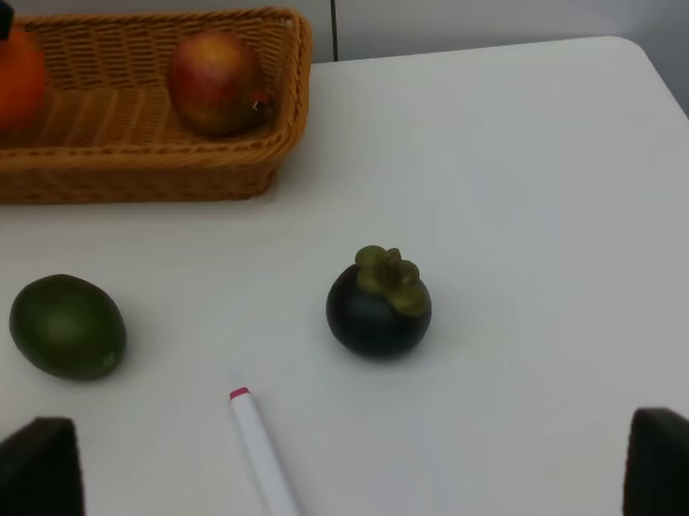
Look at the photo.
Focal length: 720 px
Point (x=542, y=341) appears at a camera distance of 44 centimeters.
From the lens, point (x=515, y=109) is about 59 centimeters away.
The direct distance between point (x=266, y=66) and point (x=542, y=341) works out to 33 centimeters.
